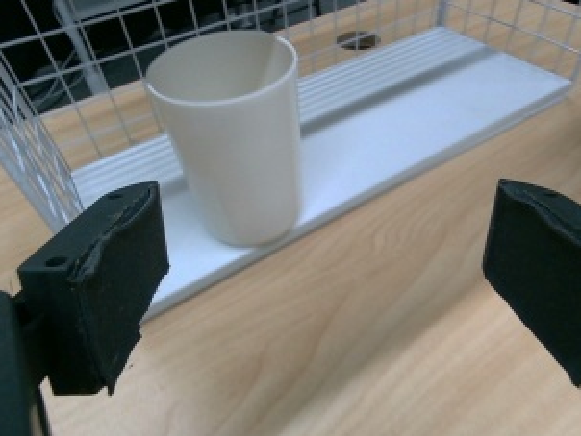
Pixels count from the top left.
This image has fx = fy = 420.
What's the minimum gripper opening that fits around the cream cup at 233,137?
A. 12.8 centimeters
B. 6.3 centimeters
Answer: B
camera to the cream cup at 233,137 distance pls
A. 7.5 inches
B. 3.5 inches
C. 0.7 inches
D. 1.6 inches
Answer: A
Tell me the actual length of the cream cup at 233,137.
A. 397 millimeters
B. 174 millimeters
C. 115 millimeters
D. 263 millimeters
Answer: C
